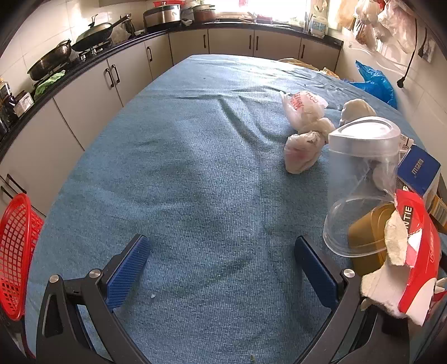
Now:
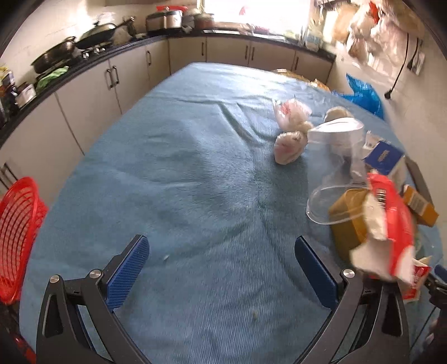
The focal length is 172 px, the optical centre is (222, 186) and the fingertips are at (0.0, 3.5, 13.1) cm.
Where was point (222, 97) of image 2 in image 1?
[222, 90]
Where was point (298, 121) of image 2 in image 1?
[313, 117]
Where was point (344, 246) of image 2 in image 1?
[360, 273]
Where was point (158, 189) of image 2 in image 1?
[144, 213]
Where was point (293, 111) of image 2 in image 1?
[306, 104]
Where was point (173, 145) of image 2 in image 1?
[164, 154]
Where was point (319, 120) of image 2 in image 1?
[335, 113]
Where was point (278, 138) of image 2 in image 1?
[289, 140]
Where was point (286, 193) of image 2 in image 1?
[299, 213]
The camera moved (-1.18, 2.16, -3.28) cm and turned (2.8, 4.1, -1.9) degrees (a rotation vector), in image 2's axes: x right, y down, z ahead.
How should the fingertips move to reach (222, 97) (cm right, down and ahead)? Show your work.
Same point in image 1: (222, 90)
Lens distortion: too large to triangulate
Depth ~ 26.9 cm
Right of the camera ~ -0.1 cm
Down from the camera ~ -15.3 cm
Offset = (right, down, depth) - fingertips = (-0.1, -15.3, 26.9) - (0.0, 3.5, 13.1) = (-0.1, -18.8, 13.8) cm
Between the fingers? no
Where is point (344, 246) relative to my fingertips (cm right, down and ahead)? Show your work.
Same point in image 1: (360, 273)
Lens distortion: too large to triangulate
Depth ~ 11.9 cm
Right of the camera ~ 10.9 cm
Down from the camera ~ 5.3 cm
Offset = (right, down, depth) - fingertips = (10.9, 5.3, 11.9) - (0.0, 3.5, 13.1) = (10.9, 1.8, -1.2) cm
Between the fingers? no
